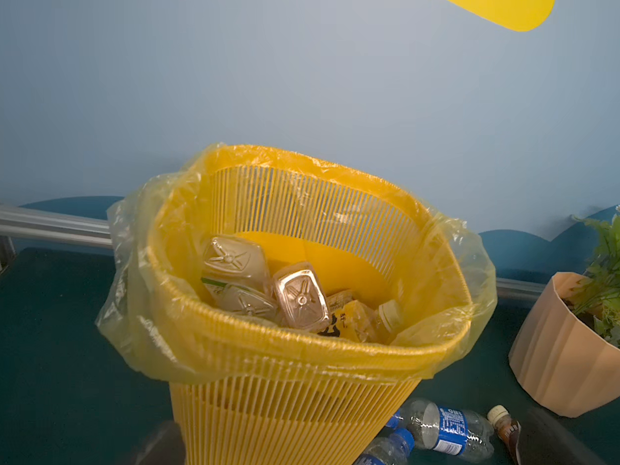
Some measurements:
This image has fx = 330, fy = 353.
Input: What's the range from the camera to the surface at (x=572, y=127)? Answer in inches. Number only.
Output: 20.2
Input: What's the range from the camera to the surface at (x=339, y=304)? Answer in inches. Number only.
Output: 15.0
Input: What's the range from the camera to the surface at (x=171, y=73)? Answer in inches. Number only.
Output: 17.4
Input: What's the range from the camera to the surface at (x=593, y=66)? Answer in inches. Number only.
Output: 18.1
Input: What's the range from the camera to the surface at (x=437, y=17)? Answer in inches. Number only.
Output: 16.4
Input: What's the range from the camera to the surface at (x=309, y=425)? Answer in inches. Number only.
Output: 9.9
